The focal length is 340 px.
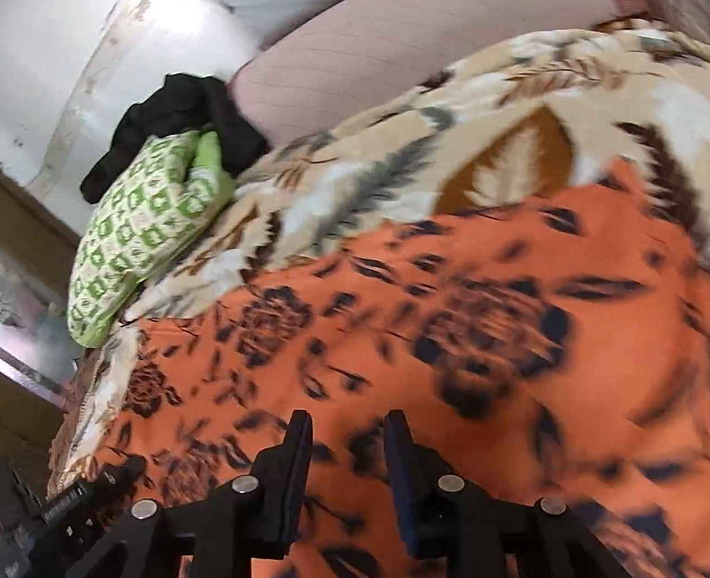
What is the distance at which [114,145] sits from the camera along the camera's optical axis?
533 mm

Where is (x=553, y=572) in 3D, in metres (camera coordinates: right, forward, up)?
(0.041, 0.041, -0.055)

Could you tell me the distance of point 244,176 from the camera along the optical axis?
542 millimetres

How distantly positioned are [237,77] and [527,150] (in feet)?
1.74

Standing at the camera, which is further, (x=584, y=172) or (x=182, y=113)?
(x=182, y=113)

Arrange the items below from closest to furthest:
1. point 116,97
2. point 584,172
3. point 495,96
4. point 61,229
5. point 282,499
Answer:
point 282,499 → point 584,172 → point 495,96 → point 116,97 → point 61,229

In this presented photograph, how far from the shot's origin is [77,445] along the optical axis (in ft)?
1.42

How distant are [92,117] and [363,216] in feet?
3.38

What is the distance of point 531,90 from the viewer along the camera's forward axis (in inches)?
11.21

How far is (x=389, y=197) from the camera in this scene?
30.7 centimetres

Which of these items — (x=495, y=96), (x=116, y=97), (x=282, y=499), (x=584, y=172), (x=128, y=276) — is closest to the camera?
(x=282, y=499)

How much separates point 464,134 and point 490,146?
40mm

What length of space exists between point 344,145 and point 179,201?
0.851ft

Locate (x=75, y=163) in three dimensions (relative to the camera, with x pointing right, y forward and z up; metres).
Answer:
(-0.966, 0.834, 0.479)

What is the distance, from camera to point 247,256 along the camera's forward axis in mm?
385

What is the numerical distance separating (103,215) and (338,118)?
456 millimetres

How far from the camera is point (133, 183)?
479 mm

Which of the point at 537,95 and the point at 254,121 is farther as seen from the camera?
the point at 254,121

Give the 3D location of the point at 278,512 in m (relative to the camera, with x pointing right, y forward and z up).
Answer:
(-0.019, 0.068, -0.053)

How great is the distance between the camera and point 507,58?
1.096 feet

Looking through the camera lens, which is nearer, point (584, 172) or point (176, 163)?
point (584, 172)

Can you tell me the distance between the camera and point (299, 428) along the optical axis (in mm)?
106

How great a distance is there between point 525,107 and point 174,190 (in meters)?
0.48
